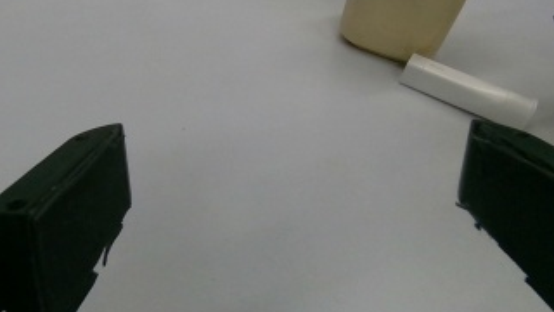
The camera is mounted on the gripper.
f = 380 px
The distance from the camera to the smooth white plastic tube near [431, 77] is 10.9 inches.
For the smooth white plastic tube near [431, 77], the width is 0.9 inches.
